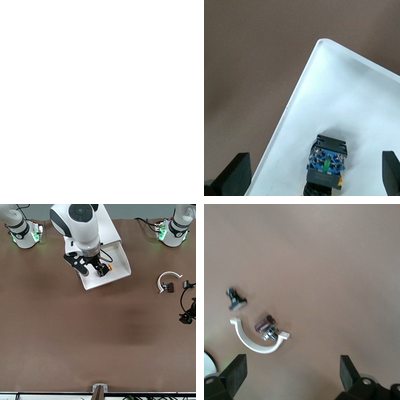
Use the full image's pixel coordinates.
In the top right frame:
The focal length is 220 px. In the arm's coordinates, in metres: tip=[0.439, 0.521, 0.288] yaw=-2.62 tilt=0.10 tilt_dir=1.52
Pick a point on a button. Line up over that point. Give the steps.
Button: pixel (326, 167)
Where the gripper would land: (324, 115)
Error right in the picture ≈ 0.004 m
Error up in the picture ≈ -0.044 m
Picture right, in the arm's axes = (cos(yaw), sin(yaw)) = (cos(-2.62), sin(-2.62)) = (-0.867, -0.498)
Picture up, in the arm's axes = (-sin(yaw), cos(yaw)) = (0.498, -0.867)
Move = error right · picture right + error up · picture up = 0.004 · (-0.867, -0.498) + (-0.044) · (0.498, -0.867) = (-0.025, 0.036) m
Target = tip + move = (0.439, 0.521) + (-0.025, 0.036) = (0.414, 0.557) m
Distance to move = √((-0.025)² + 0.036²) = 0.044 m
Lined up already (within 0.02 m)? 0.044 ≥ 0.02, so no
